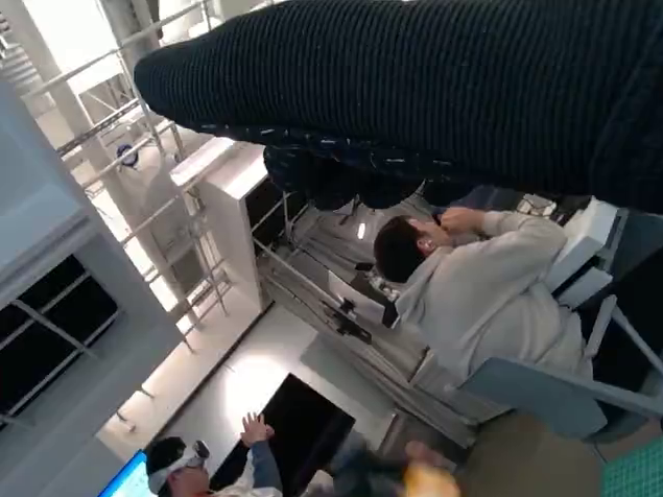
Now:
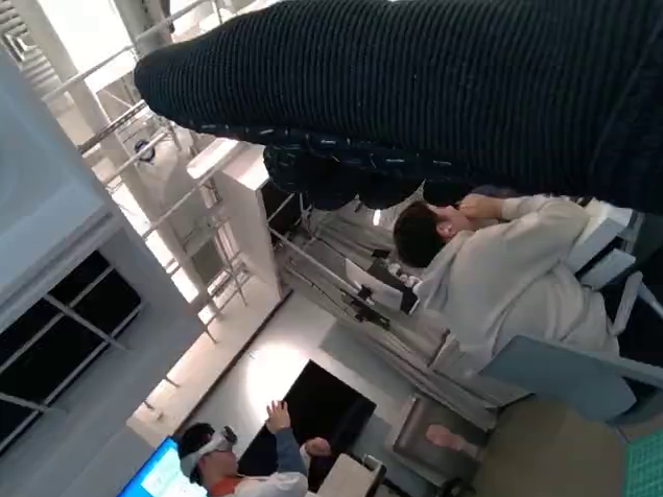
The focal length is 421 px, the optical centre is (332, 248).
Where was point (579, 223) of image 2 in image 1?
[557, 243]
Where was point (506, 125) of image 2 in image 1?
on the gripper
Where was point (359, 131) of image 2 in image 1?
on the gripper
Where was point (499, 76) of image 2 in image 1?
on the gripper
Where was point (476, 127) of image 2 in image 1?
on the gripper
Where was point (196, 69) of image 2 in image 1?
on the gripper
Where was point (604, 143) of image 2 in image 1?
on the gripper
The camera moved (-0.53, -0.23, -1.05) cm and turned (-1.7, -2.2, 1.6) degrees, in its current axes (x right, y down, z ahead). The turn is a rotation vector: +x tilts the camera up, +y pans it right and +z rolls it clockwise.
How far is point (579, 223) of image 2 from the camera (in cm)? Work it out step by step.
Same point in image 1: (557, 243)
Lens distortion: small
Without the rotation = (557, 243) rotated by (1.7, 2.2, -1.6) degrees = (578, 224)
Shift in x = 578 - 579 = -1 px, too small to triangulate
Depth by eye ≈ 104.3 cm
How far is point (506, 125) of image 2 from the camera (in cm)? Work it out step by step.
Same point in image 1: it moves with the camera, so can't triangulate
Depth by eye ≈ 6.0 cm
